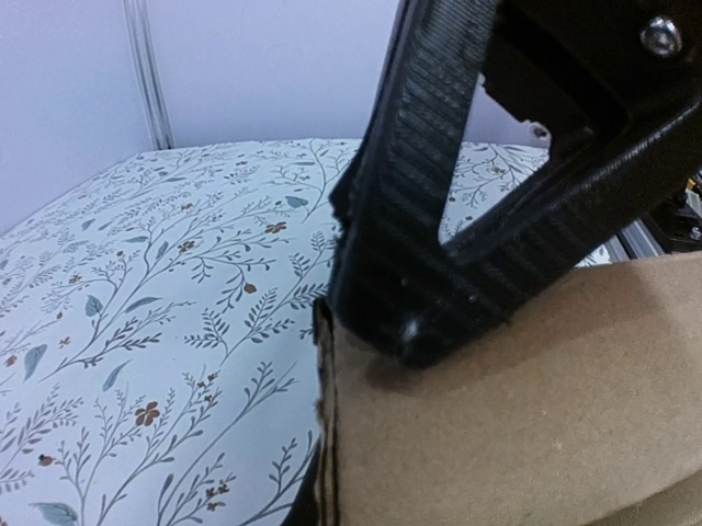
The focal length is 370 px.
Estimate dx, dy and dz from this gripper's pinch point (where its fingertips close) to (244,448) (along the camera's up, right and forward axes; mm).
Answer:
(-25, -43, 42)

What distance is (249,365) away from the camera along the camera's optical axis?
174 millimetres

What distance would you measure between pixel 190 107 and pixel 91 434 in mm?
638

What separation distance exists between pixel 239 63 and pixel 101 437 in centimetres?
59.1

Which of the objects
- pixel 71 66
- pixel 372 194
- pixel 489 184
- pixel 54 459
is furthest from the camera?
pixel 71 66

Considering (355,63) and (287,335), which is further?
(355,63)

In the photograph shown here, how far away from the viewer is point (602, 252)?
0.23 metres

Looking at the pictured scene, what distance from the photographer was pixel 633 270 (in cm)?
6.6

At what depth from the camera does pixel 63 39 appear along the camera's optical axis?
0.42m

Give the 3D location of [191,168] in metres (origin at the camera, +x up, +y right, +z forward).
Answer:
(0.123, -0.215, 0.474)

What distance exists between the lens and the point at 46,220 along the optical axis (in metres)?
0.39

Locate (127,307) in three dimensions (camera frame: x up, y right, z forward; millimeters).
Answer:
(-34, -148, 221)

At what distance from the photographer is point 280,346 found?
184 mm

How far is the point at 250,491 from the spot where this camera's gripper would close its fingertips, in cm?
5.7

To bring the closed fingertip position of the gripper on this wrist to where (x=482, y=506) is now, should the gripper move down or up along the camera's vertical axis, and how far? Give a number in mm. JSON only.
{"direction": "up", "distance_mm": 22}

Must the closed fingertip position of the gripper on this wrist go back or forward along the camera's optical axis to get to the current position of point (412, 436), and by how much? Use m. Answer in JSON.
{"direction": "back", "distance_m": 0.048}

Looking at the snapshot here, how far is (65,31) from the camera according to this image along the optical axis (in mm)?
415

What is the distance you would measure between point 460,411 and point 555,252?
0.03 meters

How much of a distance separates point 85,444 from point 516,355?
18.5 centimetres

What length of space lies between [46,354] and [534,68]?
282mm

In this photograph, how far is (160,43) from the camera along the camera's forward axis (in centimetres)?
57.0

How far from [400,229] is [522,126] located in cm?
50.9

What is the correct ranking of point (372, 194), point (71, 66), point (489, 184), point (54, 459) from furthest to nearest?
point (71, 66) > point (489, 184) > point (54, 459) > point (372, 194)

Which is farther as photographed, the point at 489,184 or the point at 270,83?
the point at 270,83

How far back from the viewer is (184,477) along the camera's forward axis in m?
0.12

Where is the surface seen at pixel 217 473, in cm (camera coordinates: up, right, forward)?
(-8.5, -5.1, 12.5)

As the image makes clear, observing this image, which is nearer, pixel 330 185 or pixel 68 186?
pixel 330 185
